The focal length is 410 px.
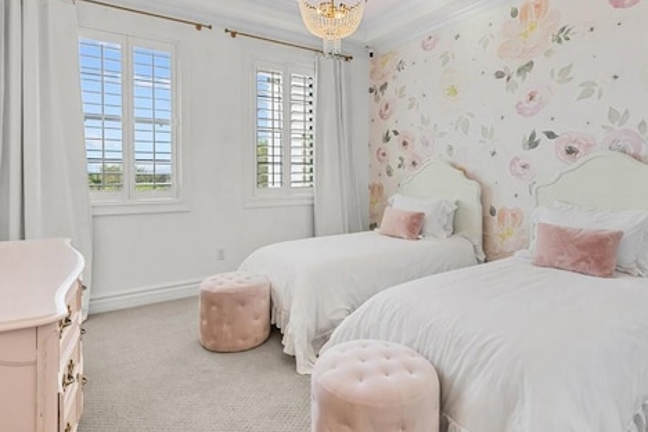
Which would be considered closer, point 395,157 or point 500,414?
point 500,414

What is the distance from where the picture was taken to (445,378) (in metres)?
1.63

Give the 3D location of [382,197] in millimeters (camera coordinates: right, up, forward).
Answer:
(678, 223, 4733)

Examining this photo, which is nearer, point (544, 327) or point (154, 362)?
point (544, 327)

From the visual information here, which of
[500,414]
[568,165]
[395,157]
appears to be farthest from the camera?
[395,157]

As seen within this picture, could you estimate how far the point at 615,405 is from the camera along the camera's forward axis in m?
1.48

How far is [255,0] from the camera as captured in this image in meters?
3.67

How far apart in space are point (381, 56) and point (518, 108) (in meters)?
1.85

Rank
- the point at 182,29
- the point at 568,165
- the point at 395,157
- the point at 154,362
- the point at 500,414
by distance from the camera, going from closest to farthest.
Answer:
1. the point at 500,414
2. the point at 154,362
3. the point at 568,165
4. the point at 182,29
5. the point at 395,157

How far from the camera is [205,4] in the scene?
352 cm

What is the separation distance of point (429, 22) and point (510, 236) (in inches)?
85.1

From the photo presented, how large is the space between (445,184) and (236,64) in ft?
7.54

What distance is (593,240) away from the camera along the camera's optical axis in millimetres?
2363

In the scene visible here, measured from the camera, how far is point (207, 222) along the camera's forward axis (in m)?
3.87

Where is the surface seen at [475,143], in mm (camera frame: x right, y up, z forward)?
(1366, 660, 3677)

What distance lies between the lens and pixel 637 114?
267 centimetres

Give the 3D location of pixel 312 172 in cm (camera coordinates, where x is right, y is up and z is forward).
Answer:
(-13, 48, 449)

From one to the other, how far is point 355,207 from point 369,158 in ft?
2.10

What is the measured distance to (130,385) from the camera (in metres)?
2.29

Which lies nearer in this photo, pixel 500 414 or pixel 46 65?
pixel 500 414

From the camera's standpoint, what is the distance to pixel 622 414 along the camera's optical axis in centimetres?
152

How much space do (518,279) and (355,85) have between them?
316 cm

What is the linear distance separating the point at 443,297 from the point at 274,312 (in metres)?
1.31
